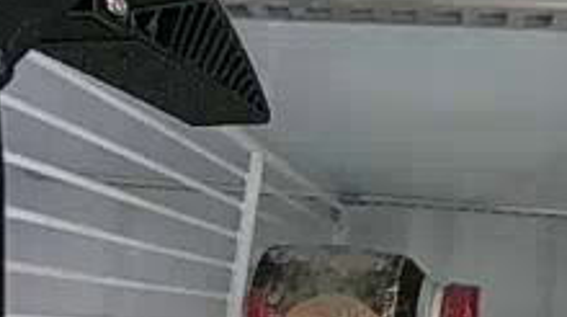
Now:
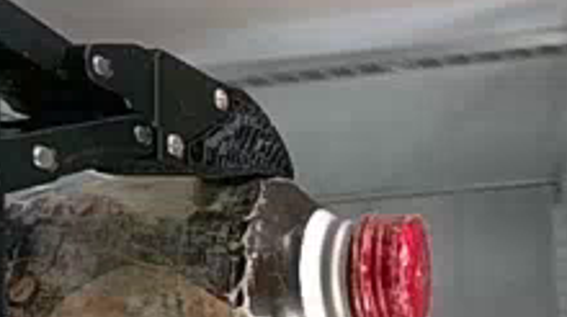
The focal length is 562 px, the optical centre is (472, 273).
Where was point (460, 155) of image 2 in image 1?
out of view
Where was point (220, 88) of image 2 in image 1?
moved
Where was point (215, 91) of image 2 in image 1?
moved
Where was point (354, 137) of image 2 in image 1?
[485, 128]
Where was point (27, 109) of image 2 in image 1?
moved
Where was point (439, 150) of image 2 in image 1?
out of view
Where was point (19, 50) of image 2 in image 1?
on the gripper
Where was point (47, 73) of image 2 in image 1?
on the gripper
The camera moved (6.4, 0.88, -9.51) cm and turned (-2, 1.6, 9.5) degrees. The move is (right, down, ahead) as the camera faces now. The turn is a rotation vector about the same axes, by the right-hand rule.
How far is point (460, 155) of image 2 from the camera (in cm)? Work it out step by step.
Match in image 1: out of view, so can't triangulate
Depth ≈ 43.8 cm
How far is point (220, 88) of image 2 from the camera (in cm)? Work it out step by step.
Match in image 1: it moved, so can't triangulate
Depth ≈ 14.4 cm
